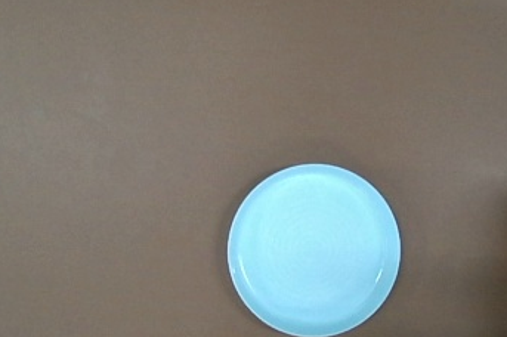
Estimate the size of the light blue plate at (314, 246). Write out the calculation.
Physical size ≈ 18.4 cm
Edge pixels: (314, 164), (314, 336)
Size in pixels = 336 - 164 = 172 px
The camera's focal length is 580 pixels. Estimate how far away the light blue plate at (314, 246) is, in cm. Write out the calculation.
Depth = focal length · physical size / size in pixels = 580 · 18.4 / 172 = 62.0 cm
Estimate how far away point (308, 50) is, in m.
0.632
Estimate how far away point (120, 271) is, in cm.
61.3
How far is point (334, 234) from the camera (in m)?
0.627
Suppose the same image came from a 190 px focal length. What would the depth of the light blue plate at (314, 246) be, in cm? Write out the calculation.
Depth = focal length · physical size / size in pixels = 190 · 18.4 / 172 = 20.3 cm
